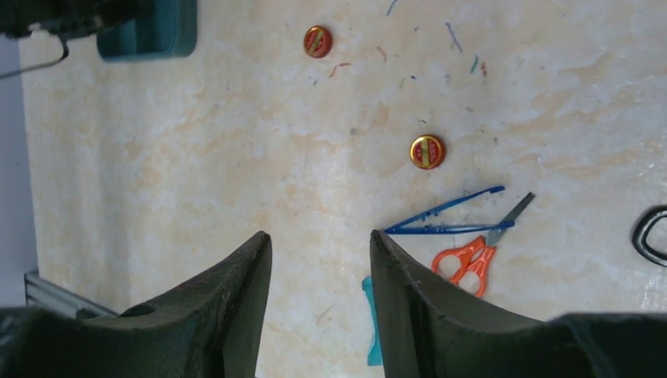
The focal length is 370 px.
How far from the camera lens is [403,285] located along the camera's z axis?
0.298 ft

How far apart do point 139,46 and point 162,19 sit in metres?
0.05

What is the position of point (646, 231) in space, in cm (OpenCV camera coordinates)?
(18.3, 2.5, 21.8)

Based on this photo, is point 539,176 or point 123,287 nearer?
point 539,176

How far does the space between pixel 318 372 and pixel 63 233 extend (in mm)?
506

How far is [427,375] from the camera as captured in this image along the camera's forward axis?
0.07 metres

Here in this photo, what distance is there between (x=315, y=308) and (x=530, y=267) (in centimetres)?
18.9

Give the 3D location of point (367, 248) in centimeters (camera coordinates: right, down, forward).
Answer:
(2.9, 5.0, 31.7)

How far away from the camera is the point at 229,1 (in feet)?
1.21

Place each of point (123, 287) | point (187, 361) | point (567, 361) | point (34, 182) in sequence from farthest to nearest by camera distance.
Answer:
point (34, 182) > point (123, 287) > point (187, 361) > point (567, 361)

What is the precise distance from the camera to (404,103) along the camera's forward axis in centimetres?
28.7

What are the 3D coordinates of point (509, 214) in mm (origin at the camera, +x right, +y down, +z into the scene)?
(121, 18, 257)

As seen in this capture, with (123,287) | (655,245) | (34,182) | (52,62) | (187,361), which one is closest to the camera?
(187,361)

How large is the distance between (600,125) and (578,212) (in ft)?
0.18

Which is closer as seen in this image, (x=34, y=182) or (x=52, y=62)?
(x=52, y=62)

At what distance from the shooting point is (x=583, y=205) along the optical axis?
0.23 metres

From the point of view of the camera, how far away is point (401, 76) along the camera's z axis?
0.29 metres

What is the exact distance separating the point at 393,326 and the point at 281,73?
0.29 m

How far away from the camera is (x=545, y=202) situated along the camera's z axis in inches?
9.65

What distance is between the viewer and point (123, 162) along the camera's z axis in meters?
0.49

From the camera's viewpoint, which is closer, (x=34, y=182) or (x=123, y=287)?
(x=123, y=287)

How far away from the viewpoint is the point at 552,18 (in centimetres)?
23.3

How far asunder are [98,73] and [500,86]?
511 millimetres
